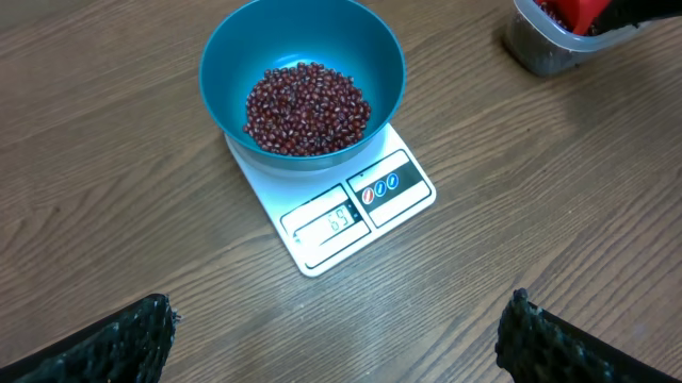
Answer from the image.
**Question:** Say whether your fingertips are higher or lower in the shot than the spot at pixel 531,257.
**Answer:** lower

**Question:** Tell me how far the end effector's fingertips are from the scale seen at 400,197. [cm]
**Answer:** 25.0 centimeters

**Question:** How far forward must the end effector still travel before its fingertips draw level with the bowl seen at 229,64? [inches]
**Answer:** 10.2 inches

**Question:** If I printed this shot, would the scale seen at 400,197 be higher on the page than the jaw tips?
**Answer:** yes

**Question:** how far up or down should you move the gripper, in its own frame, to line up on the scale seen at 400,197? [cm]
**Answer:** 8.1 centimeters down

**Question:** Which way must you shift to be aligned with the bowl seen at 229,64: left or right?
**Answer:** left

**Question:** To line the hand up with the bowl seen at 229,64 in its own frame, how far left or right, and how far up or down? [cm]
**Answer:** 10.1 centimeters left and 3.9 centimeters up

